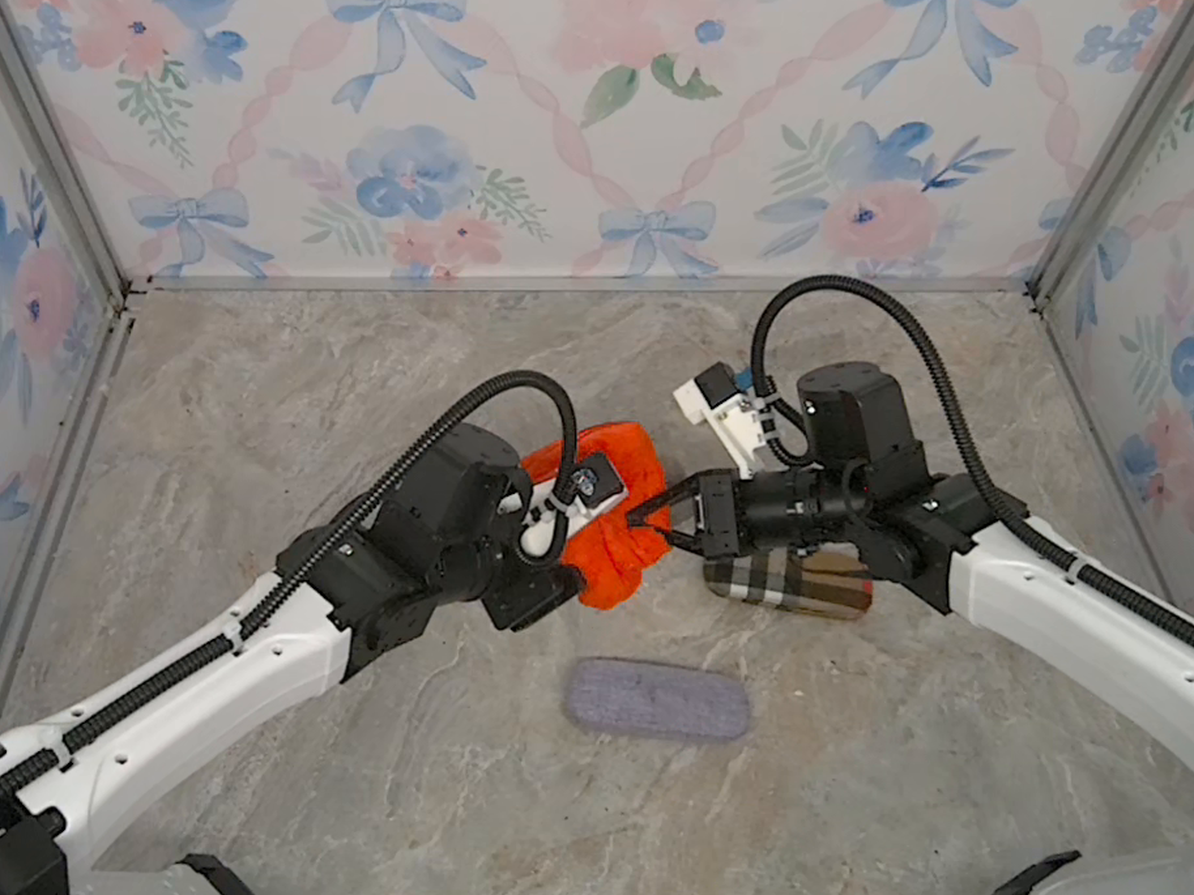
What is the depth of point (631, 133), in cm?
110.5
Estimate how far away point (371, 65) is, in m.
1.043
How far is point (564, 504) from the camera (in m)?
0.666
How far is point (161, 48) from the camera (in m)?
1.023
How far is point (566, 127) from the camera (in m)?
1.106
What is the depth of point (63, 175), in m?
1.107
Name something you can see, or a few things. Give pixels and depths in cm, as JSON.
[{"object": "purple fabric eyeglass case", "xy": [644, 698], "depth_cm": 86.5}]
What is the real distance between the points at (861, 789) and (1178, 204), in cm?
69.4
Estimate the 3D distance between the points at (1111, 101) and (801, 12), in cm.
37.1
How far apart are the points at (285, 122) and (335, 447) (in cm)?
36.6
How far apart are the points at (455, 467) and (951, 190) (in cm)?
84.0
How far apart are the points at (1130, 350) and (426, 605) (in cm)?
92.6
